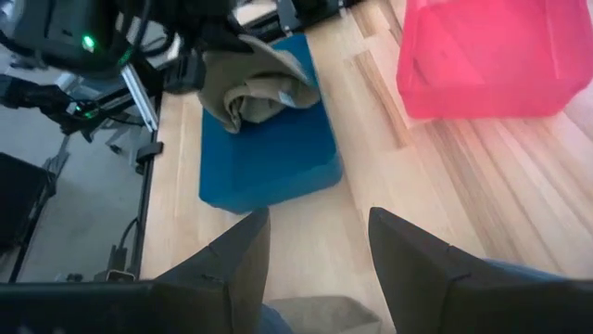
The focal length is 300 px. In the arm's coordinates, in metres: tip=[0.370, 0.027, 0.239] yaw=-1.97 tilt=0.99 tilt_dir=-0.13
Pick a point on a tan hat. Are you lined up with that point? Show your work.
Tan hat: pixel (255, 83)
Going straight down, the gripper lands at: (395, 312)
Gap right in the image ≈ -0.140 m
Gap up in the image ≈ 0.303 m
Image right, in the arm's axes = (cos(yaw), sin(yaw)) = (cos(-1.97), sin(-1.97)) = (-0.389, -0.921)
Image up, in the arm's axes = (-sin(yaw), cos(yaw)) = (0.921, -0.389)
Move = gap right · image right + gap up · image up = -0.140 · (-0.389, -0.921) + 0.303 · (0.921, -0.389) = (0.334, 0.011) m
Target = tip + move = (0.370, 0.027) + (0.334, 0.011) = (0.704, 0.038) m
Distance to move = √(0.334² + 0.011²) = 0.334 m
Lined up (within 0.02 m)? 0.334 ≥ 0.02, so no
